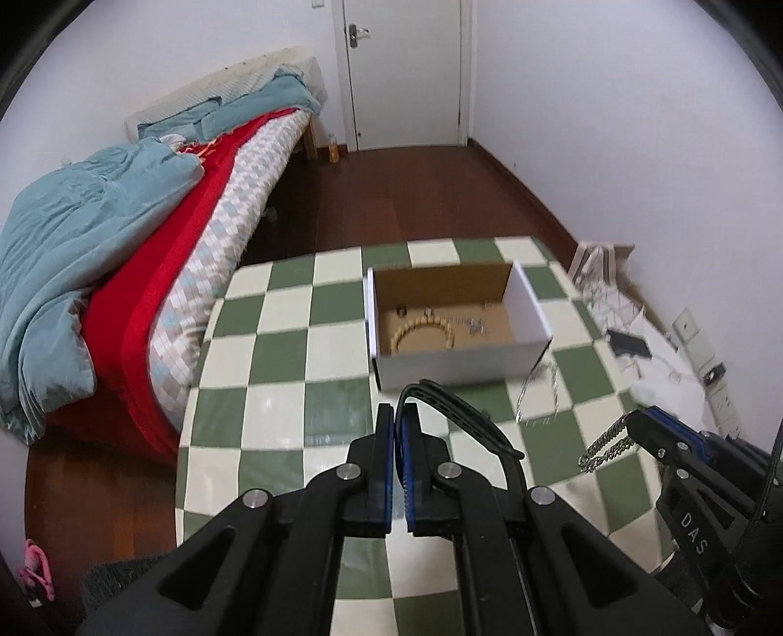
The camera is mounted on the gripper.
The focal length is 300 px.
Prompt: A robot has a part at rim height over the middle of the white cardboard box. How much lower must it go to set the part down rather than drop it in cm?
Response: 7.1

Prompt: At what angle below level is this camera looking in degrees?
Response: 50

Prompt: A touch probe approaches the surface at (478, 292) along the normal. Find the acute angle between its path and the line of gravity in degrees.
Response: 87

